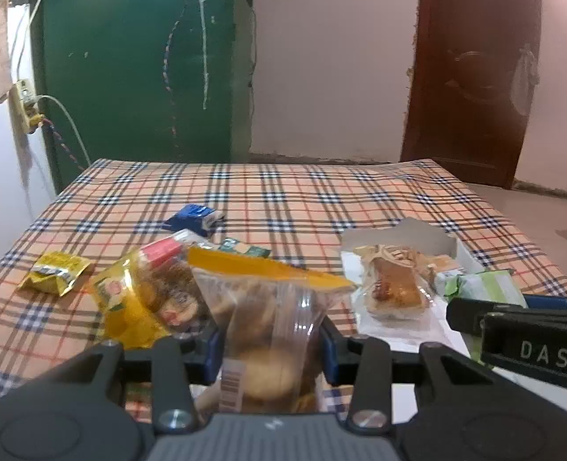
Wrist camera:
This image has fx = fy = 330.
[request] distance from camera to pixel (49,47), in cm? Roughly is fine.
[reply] About 67 cm.
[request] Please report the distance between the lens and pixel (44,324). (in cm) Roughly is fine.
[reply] About 27 cm from the camera.
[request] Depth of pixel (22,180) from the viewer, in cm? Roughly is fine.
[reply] That's 73 cm.
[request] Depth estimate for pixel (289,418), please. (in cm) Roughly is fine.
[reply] The depth is 6 cm.
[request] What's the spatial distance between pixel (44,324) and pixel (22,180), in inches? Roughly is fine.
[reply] Straight line: 29 in.
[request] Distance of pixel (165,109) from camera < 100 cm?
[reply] Yes
